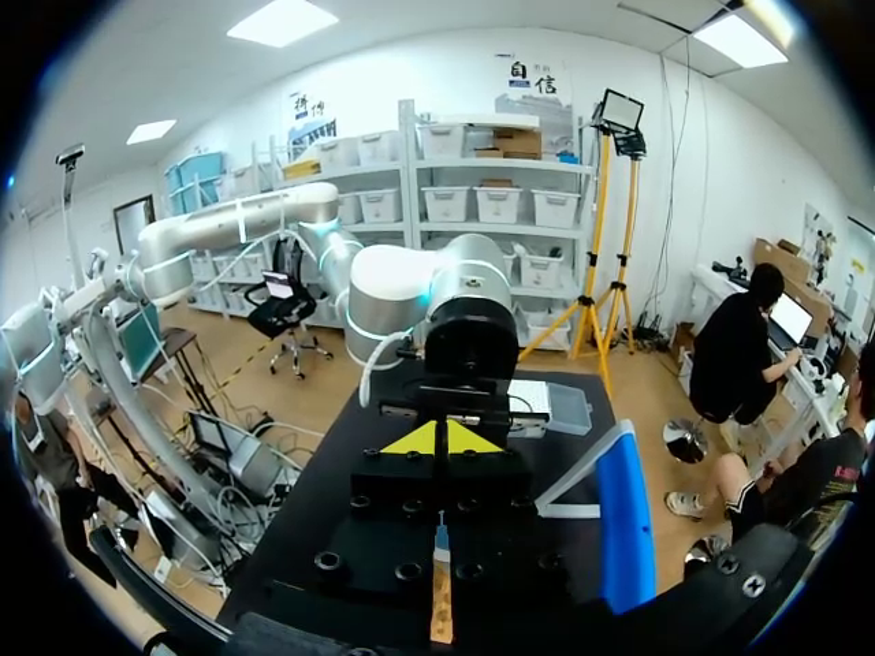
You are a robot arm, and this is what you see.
the white box at 445,201 depth value: 5.6 feet
width of the white box at 445,201: 0.8 feet
